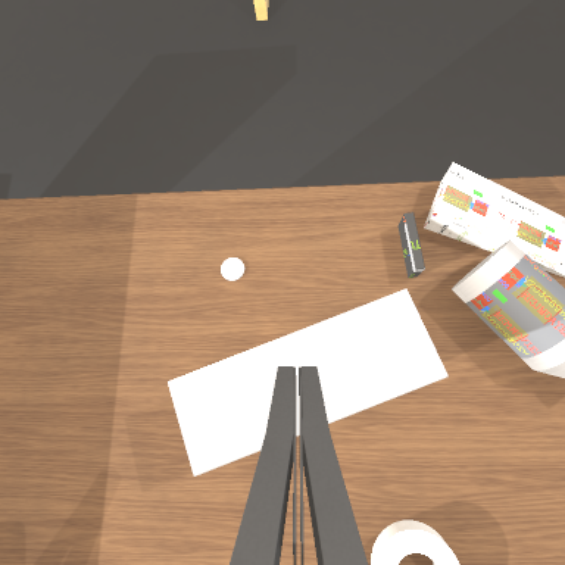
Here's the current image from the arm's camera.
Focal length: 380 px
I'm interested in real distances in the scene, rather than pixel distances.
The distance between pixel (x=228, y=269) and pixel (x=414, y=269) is 0.166 meters.
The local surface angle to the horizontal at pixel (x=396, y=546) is 1°.
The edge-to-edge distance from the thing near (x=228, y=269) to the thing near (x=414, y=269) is 0.148 meters.
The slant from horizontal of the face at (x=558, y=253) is 14°.
